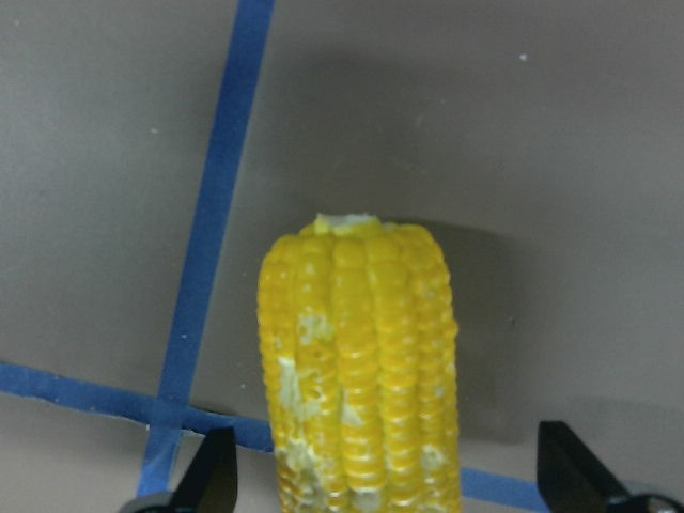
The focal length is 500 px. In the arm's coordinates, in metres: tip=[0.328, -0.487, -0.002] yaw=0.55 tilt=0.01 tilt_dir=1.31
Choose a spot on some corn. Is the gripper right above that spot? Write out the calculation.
Corn: pixel (357, 325)
Going straight down, the gripper lands at: (383, 434)
Gap right in the picture ≈ -0.009 m
Gap up in the picture ≈ 0.049 m
Picture right, in the arm's axes = (cos(yaw), sin(yaw)) = (cos(0.55), sin(0.55)) = (0.853, 0.523)
Picture up, in the arm's axes = (-sin(yaw), cos(yaw)) = (-0.523, 0.853)
Move = gap right × picture right + gap up × picture up = -0.009 × (0.853, 0.523) + 0.049 × (-0.523, 0.853) = (-0.033, 0.037) m
Goal = tip + move = (0.328, -0.487) + (-0.033, 0.037) = (0.295, -0.450) m
Length of the move = √((-0.033)² + 0.037²) = 0.050 m
Lined up (within 0.02 m)? 0.050 ≥ 0.02, so no
